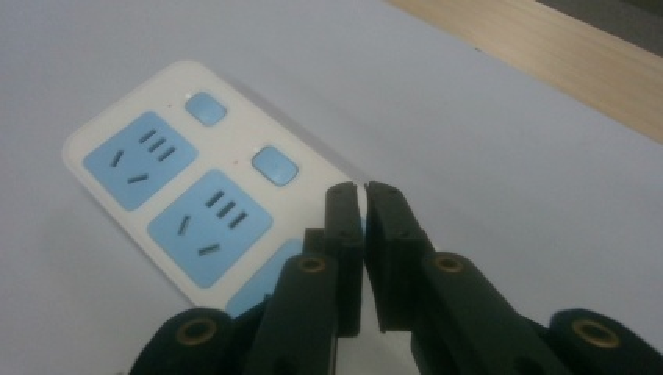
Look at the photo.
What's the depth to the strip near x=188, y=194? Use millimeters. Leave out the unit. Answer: 127
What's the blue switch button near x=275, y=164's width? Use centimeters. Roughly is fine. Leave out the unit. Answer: 1
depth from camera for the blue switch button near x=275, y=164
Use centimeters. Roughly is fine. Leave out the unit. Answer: 13
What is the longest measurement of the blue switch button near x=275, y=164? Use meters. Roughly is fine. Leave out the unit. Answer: 0.02
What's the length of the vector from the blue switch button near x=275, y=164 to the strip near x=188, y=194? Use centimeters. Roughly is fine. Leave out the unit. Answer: 3
